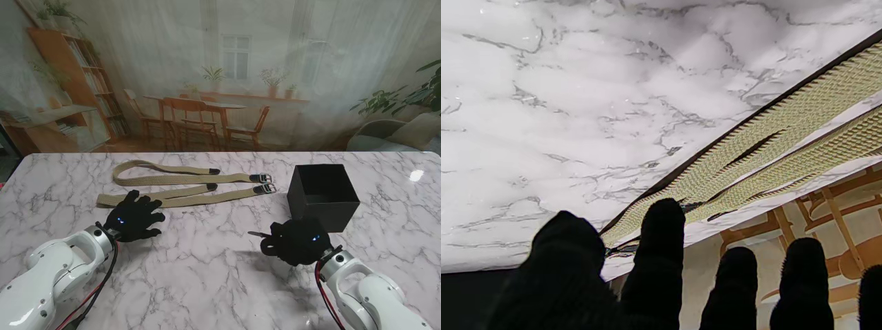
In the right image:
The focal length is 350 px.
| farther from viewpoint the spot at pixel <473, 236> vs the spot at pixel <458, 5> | the spot at pixel <473, 236> |
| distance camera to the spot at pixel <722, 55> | 0.179 meters |
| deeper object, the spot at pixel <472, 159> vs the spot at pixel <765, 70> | the spot at pixel <472, 159> |
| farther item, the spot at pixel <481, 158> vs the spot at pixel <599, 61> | the spot at pixel <481, 158> |
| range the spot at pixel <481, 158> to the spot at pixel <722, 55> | 0.156 meters |
